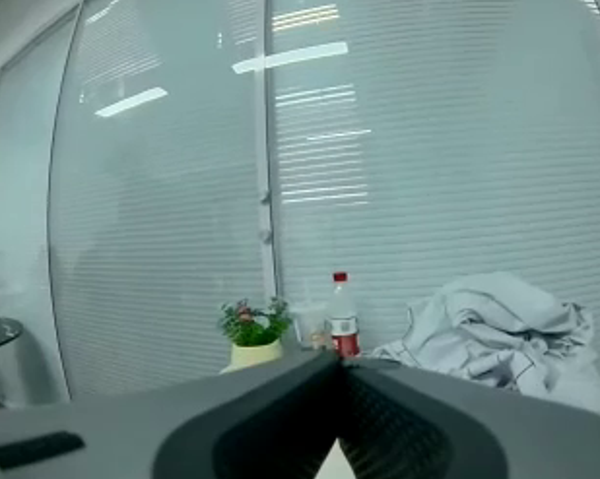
The spot at pixel x=397, y=326 sits 703 mm from the camera.
The spot at pixel x=486, y=105 sits 611 mm from the camera.
Checking the spot at pixel x=325, y=311 against the spot at pixel x=424, y=344, the farther from the camera turns out to be the spot at pixel x=325, y=311.
The picture puts the spot at pixel x=140, y=272 at a depth of 958 mm.
Seen from the camera, the spot at pixel x=410, y=123 lies at a depth of 676 mm.
In the real scene, the spot at pixel x=486, y=105 and the spot at pixel x=410, y=123 are separated by 210 mm, point to point.
The distance from the camera to the spot at pixel x=461, y=183 is 643 mm.
